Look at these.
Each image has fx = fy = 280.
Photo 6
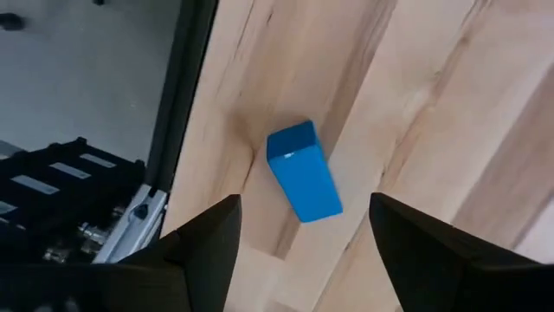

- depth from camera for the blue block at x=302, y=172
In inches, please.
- around 6.5 in
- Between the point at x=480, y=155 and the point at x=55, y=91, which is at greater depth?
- the point at x=55, y=91
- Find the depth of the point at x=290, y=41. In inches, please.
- around 6.4 in
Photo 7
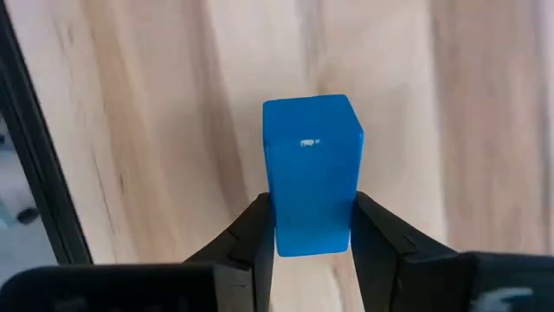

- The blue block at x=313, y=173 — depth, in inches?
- around 3.3 in
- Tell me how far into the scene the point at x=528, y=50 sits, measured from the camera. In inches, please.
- around 4.3 in
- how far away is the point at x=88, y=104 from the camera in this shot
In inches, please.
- around 5.3 in
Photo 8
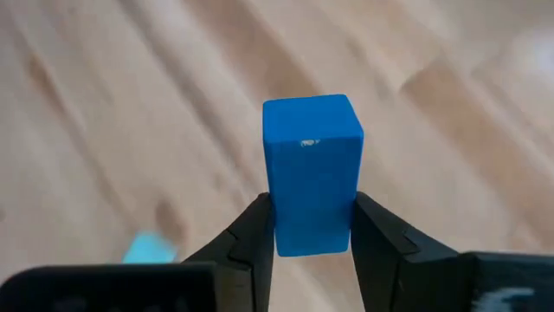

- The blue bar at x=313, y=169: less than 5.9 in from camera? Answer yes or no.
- yes
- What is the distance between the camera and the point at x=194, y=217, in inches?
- around 8.4 in
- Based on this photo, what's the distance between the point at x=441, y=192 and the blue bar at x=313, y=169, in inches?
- around 5.9 in
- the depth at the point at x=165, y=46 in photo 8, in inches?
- around 9.4 in
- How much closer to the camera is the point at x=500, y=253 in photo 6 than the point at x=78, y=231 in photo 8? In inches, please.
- 6.5 in
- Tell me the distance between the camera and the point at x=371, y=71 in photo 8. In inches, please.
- around 8.3 in
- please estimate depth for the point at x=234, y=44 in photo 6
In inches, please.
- around 6.6 in
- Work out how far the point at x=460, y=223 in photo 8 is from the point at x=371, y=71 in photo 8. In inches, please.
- around 4.9 in
